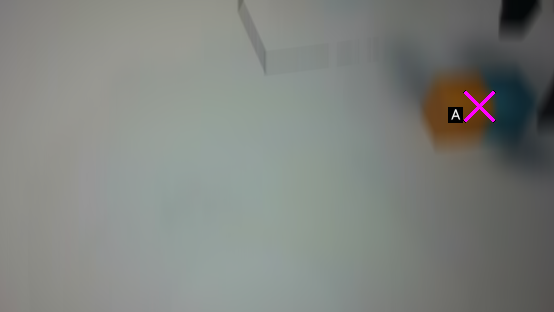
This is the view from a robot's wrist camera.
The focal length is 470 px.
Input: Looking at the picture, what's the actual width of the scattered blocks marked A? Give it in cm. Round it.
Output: 5 centimeters
